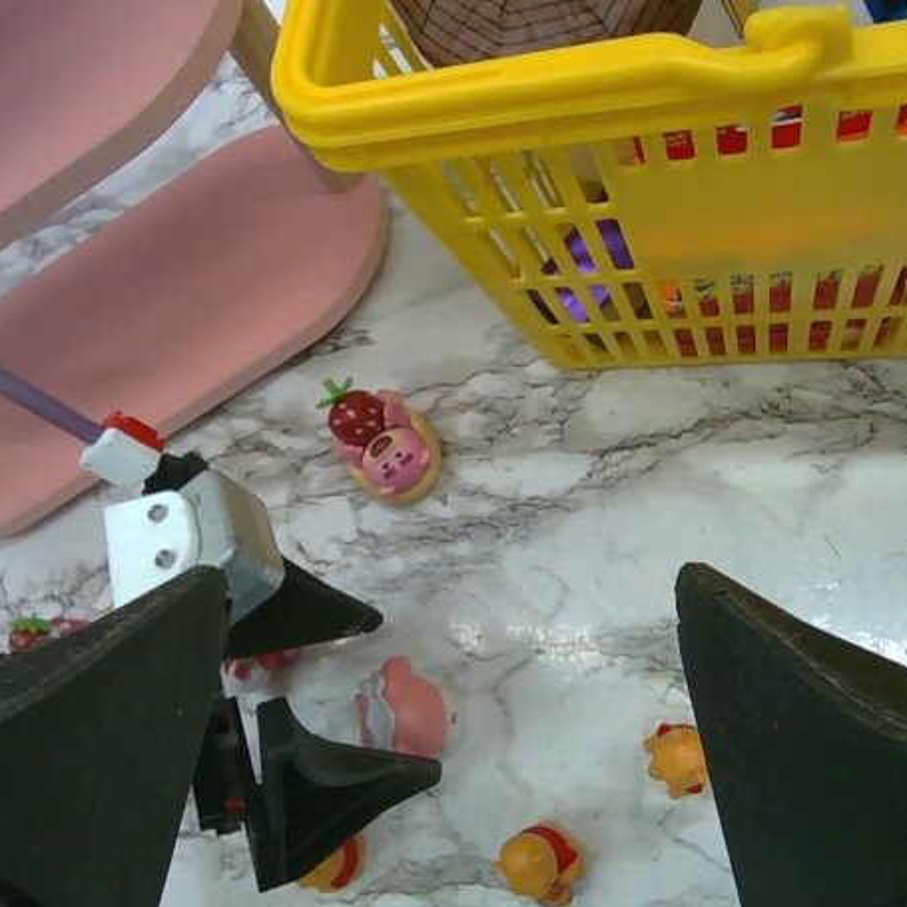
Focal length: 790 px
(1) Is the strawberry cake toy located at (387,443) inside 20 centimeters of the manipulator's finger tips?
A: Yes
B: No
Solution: B
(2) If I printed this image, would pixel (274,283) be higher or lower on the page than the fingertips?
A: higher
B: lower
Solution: A
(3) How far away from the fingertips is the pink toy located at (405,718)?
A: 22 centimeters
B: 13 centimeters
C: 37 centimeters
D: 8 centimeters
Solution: A
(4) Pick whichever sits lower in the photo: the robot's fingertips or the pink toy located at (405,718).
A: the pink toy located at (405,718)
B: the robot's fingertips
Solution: A
